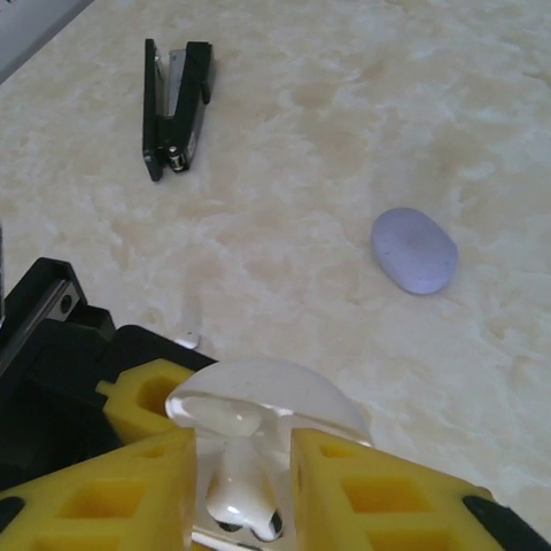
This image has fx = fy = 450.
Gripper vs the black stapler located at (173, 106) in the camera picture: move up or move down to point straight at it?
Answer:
up
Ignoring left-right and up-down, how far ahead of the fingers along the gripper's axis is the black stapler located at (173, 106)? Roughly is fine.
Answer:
14 in
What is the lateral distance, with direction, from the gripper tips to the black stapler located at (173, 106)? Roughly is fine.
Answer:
2 in left
